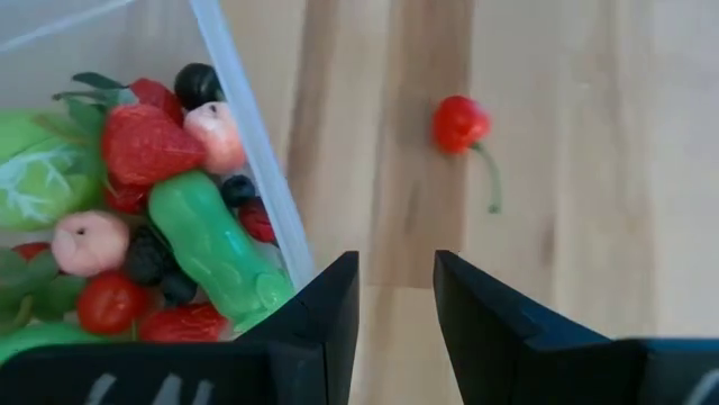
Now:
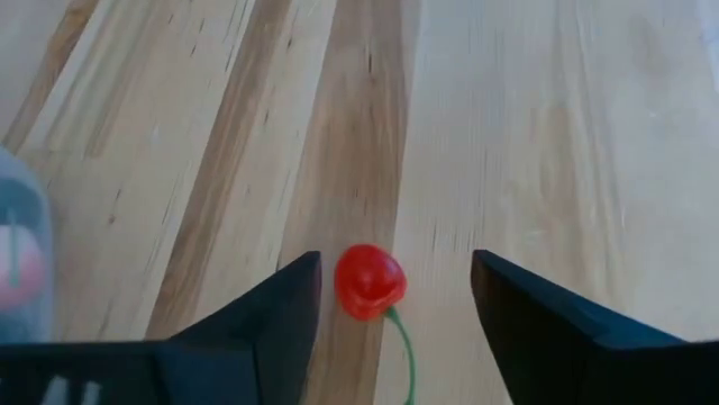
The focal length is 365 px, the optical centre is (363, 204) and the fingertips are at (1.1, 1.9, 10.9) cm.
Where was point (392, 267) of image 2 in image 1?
[478, 109]
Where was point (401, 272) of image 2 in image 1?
[485, 113]
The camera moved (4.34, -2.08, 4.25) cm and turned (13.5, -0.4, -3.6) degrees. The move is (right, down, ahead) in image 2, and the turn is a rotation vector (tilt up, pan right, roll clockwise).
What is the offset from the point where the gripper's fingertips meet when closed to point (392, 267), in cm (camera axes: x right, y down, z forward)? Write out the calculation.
Same point in image 1: (478, 109)
Lens distortion: small
Corrected for the turn = (478, 109) rotated by (-13.5, 0.4, 3.6) degrees = (480, 204)
Shift in x = 480 - 392 = 88 px
Pixels from centre = 480 - 363 = 117 px
Depth = (focal length * move right - pixels from centre * move ahead) / shift = (365 * 4.34 - 117 * 4.25) / 88 = (1584.1 - 497.25) / 88 = 1086.85 / 88 = 12.4 cm
Right of the camera = (x - centre x) * depth / focal length = (392 - 363) * 12.4 / 365 = 1.0 cm
Down from the camera = (y - centre y) * depth / focal length = (267 - 204) * 12.4 / 365 = 2.1 cm
From the fingertips = (right, down, depth) - fingertips = (1.0, 2.1, 12.4) - (1.1, 1.9, 10.9) = (-0.1, 0.2, 1.5) cm
Would closing now pinch that exact spot? maybe
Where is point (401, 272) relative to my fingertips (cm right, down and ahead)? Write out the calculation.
Same point in image 1: (485, 113)
Lens distortion: small
Corrected for the turn = (485, 113) rotated by (-13.5, 0.4, 3.6) degrees = (487, 208)
Shift in x = 487 - 401 = 86 px
Pixels from centre = 487 - 363 = 124 px
Depth = (focal length * move right - pixels from centre * move ahead) / shift = (365 * 4.34 - 124 * 4.25) / 86 = (1584.1 - 527) / 86 = 1057.1 / 86 = 12.3 cm
Right of the camera = (x - centre x) * depth / focal length = (401 - 363) * 12.3 / 365 = 1.3 cm
Down from the camera = (y - centre y) * depth / focal length = (272 - 204) * 12.3 / 365 = 2.3 cm
From the fingertips = (right, down, depth) - fingertips = (1.3, 2.3, 12.3) - (1.1, 1.9, 10.9) = (0.2, 0.4, 1.4) cm
Would closing now pinch that exact spot? maybe
